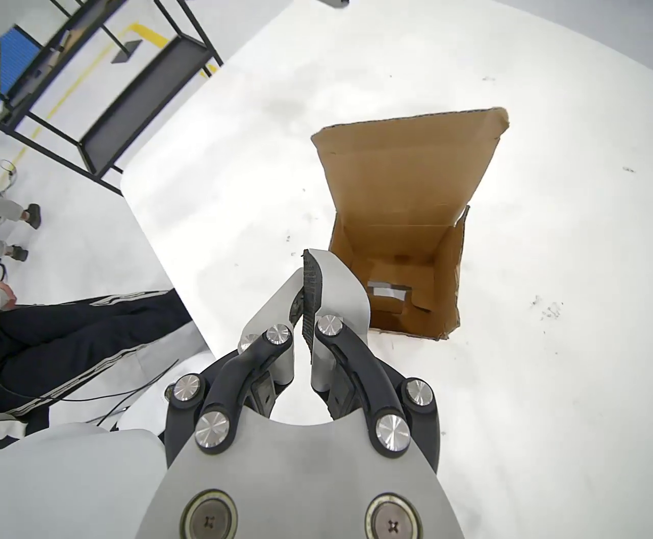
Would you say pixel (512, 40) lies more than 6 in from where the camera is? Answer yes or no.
Yes
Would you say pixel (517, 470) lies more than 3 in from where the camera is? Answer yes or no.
Yes
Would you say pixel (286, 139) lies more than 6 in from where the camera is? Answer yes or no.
Yes
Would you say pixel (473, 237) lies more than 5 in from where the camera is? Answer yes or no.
Yes
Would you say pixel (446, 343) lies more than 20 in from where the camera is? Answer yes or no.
No
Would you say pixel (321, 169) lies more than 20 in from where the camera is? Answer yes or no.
No
